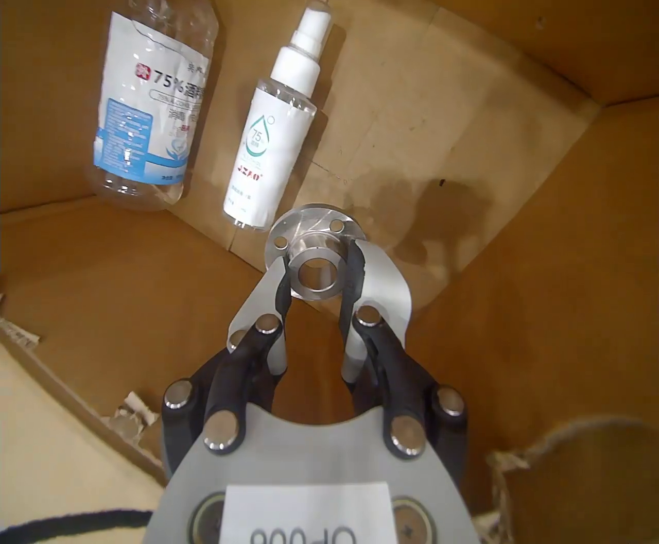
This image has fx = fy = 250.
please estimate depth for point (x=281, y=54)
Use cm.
The z-distance from the camera to point (x=281, y=54) is 12.7cm.

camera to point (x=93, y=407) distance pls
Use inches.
Point (x=93, y=407) is at a depth of 4.2in.

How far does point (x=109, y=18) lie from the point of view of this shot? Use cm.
In this image, the depth of point (x=109, y=18) is roughly 11.8cm.

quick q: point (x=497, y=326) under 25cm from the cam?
yes

